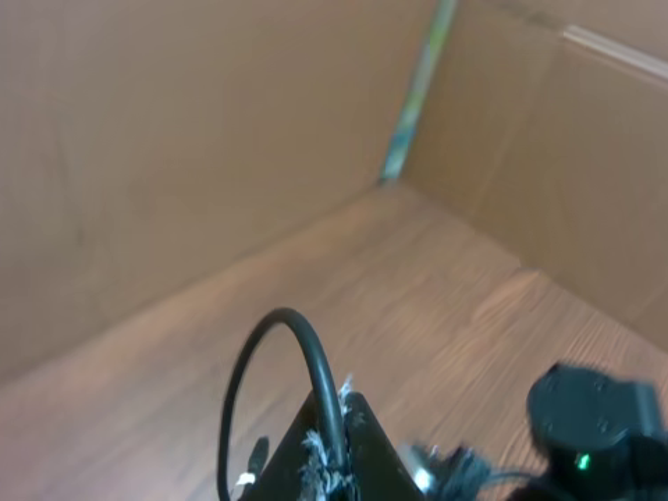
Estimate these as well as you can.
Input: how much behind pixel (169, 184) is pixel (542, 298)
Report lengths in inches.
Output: 11 in
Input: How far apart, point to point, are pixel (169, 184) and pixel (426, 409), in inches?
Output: 20 in
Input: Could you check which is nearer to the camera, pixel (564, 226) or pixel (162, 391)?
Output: Pixel (162, 391)
